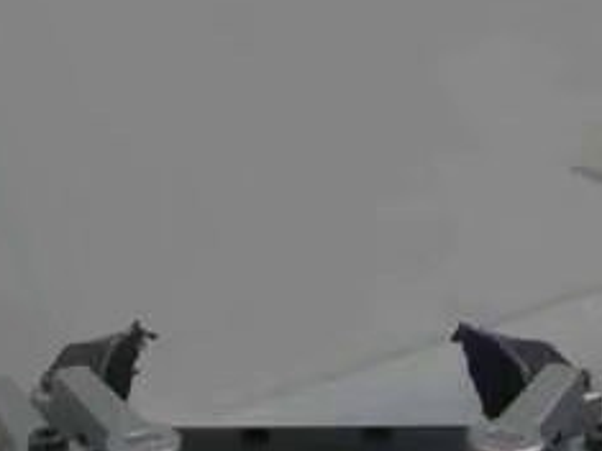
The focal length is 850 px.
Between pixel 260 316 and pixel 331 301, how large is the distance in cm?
5.9

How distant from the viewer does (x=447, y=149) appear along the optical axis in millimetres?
670

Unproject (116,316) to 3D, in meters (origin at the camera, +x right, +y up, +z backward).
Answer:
(-0.150, -0.073, -0.683)

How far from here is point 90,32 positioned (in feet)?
2.04

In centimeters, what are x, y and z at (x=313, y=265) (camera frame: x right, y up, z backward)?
(0.9, -3.1, -68.6)

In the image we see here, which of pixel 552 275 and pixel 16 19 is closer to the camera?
pixel 16 19

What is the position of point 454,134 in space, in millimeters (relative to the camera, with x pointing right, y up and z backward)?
(119, 72, -667)

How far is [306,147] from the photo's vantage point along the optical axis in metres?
0.66

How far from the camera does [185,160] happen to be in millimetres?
654

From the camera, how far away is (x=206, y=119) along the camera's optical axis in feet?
2.12

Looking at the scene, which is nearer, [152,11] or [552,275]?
[152,11]

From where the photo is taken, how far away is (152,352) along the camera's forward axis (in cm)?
69.5

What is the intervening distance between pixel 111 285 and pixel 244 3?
0.25 metres

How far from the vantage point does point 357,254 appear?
687mm

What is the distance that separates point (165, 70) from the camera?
2.078ft

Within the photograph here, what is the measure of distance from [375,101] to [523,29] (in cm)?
12.6

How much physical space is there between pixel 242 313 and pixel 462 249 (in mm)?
185

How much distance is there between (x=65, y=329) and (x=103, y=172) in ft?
0.44

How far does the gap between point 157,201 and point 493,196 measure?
26.6 centimetres

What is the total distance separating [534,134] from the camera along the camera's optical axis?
672 mm
